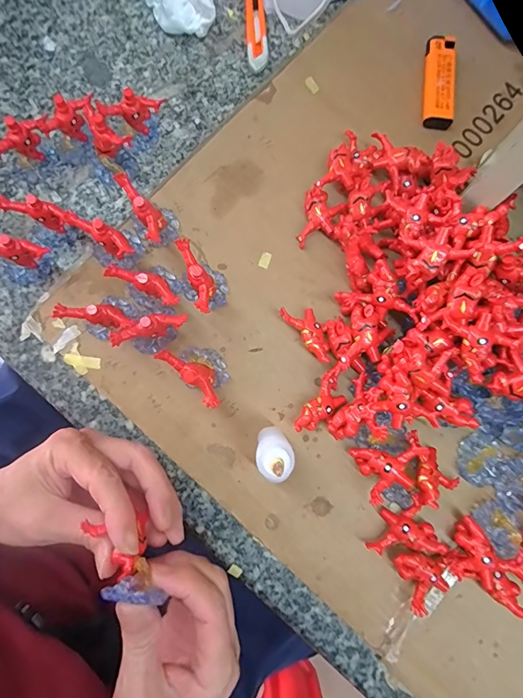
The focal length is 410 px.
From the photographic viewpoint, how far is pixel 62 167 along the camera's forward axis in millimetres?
331

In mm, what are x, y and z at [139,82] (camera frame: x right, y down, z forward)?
(-107, -232, 348)

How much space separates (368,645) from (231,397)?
19.3cm

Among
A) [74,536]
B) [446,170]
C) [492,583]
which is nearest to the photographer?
[74,536]

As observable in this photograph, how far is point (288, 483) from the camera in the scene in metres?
0.294

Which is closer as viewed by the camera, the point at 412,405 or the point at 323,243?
the point at 412,405

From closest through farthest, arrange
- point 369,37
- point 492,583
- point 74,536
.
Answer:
1. point 74,536
2. point 492,583
3. point 369,37

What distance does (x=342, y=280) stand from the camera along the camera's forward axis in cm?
32.0

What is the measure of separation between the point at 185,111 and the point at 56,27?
5.60 inches

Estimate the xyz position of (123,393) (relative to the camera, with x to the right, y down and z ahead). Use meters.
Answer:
(-0.103, 0.033, 0.301)

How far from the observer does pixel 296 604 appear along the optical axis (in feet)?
0.936

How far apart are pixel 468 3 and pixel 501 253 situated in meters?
0.273

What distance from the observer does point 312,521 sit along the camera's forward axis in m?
0.290

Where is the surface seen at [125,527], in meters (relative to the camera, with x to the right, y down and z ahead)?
(-0.070, 0.091, 0.207)

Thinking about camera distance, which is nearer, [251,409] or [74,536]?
[74,536]

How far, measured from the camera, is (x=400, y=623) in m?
0.282

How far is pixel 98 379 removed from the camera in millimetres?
300

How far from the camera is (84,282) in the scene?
310 millimetres

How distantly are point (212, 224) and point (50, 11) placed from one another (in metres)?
0.254

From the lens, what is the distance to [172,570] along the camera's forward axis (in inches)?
8.52

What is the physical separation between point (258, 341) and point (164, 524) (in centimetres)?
14.2

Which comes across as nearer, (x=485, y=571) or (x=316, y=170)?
(x=485, y=571)

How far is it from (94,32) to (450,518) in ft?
1.619
